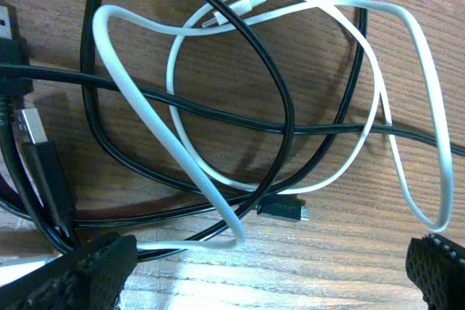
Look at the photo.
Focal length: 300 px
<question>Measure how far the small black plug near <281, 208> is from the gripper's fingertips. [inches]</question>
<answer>1.8 in</answer>
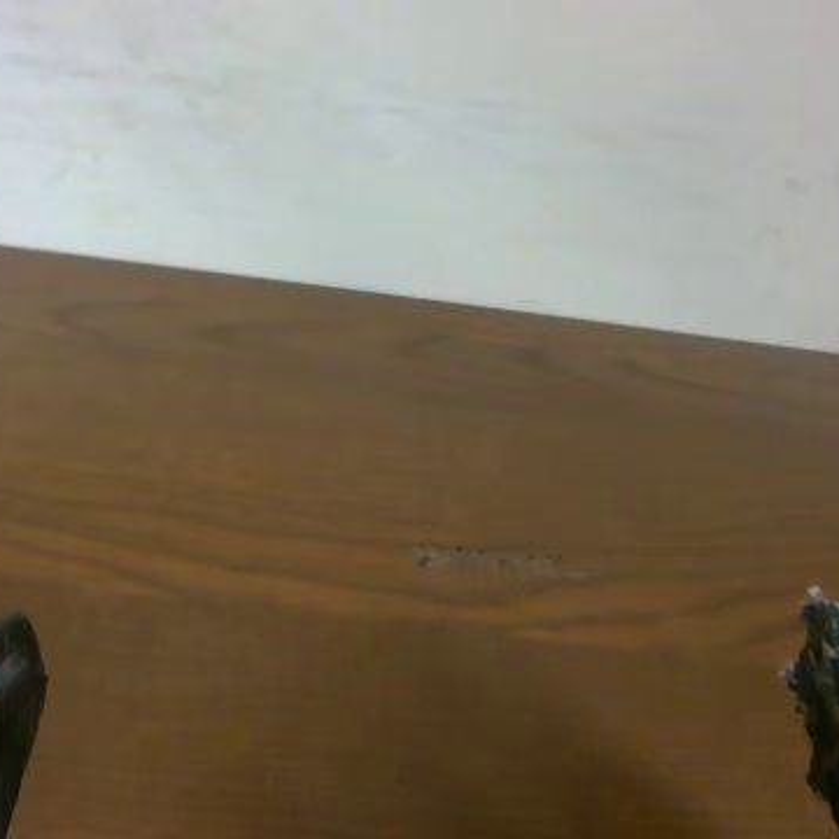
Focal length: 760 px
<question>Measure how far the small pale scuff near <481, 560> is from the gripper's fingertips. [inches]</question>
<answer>10.2 in</answer>
